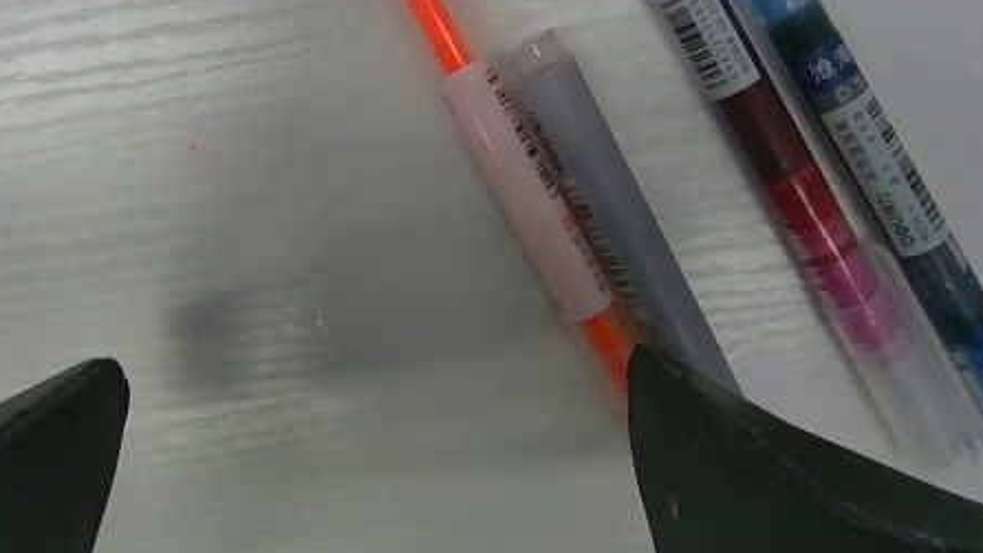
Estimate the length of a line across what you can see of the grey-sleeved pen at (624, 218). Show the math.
Physical size: about 1.1 cm
Edge pixels: (588, 237), (649, 206)
Size in the image = sqrt((649 - 588)^2 + (237 - 206)^2) = 68 px
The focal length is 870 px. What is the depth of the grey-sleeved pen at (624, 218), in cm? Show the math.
Distance = focal length * physical size / size in the image = 870 * 1.1 / 68 = 14.1 cm
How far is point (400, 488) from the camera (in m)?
0.169
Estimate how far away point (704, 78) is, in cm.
13.9
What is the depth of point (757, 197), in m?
0.150
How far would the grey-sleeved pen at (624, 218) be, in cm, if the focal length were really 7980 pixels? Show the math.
Distance = focal length * physical size / size in the image = 7980 * 1.1 / 68 = 129.1 cm
